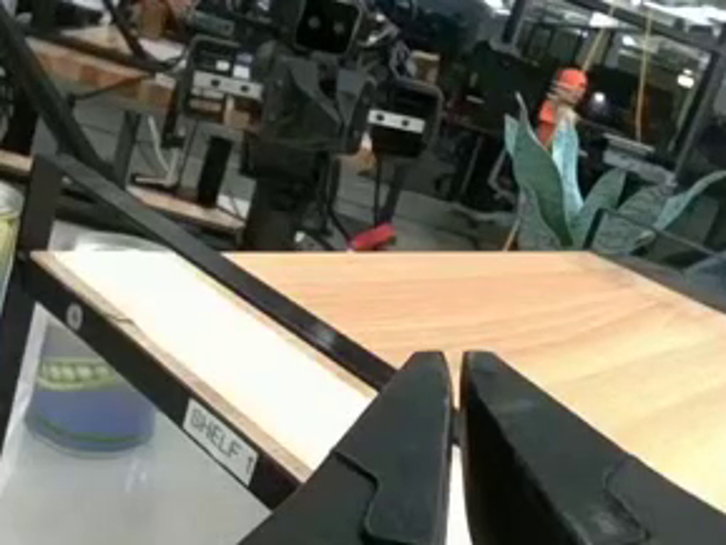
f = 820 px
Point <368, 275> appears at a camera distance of three hundred millimetres.
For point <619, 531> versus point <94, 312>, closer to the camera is point <619, 531>.
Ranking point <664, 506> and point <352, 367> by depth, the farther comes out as point <352, 367>.
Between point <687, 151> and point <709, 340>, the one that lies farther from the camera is point <687, 151>.
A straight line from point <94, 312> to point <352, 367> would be seventy-three millimetres long.
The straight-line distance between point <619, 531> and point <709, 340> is three hundred forty-nine millimetres.
